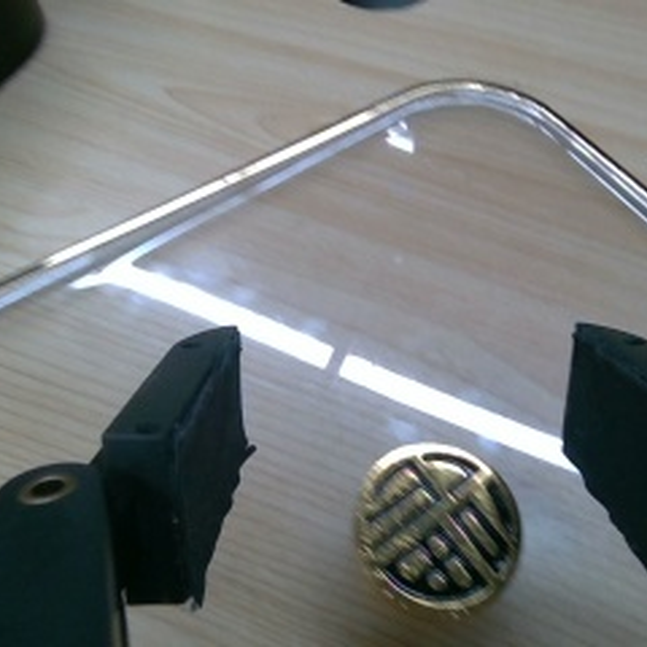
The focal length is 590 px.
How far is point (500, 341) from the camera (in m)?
0.168
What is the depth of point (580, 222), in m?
0.190
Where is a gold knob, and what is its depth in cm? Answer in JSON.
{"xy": [440, 527], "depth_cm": 11.7}
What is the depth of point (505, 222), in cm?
18.9
